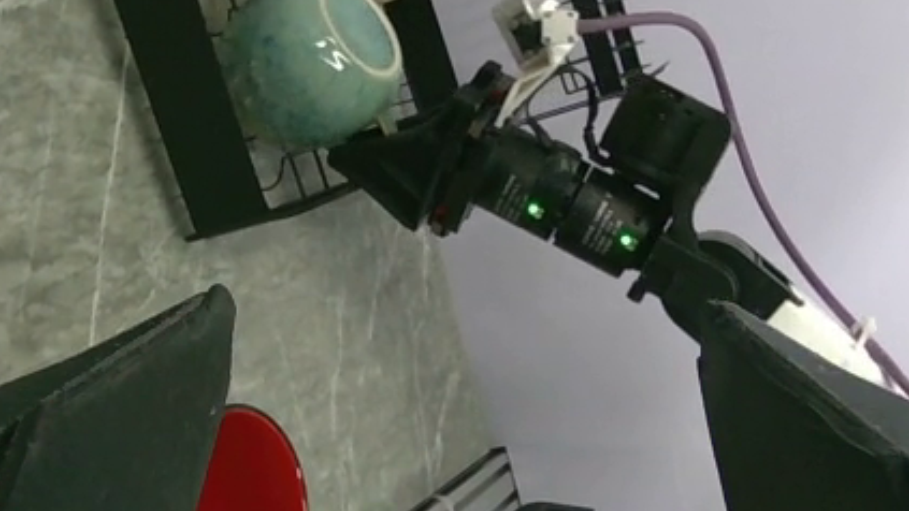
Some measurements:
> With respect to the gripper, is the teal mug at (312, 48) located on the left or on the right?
Left
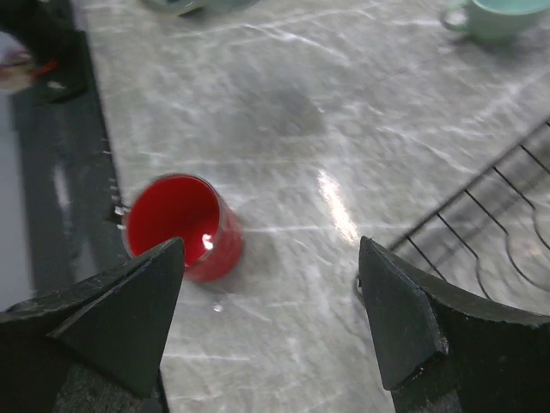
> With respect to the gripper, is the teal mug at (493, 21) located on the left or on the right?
Right
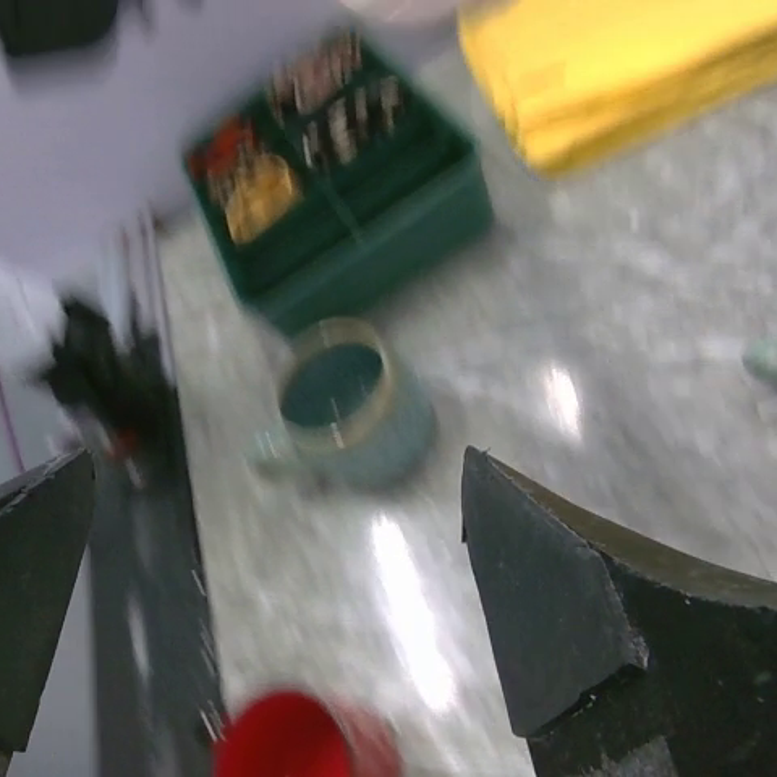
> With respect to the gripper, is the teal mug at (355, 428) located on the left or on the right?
Right
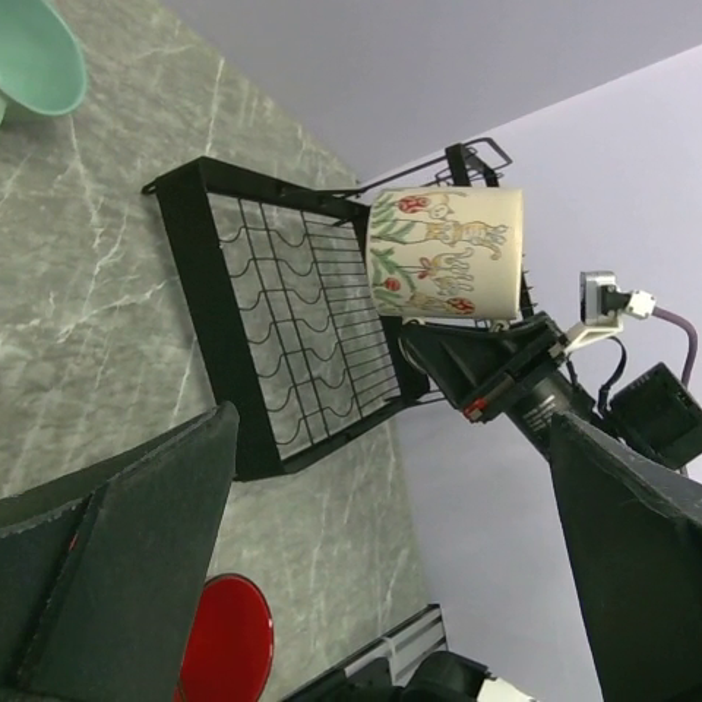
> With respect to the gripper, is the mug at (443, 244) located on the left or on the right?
Right
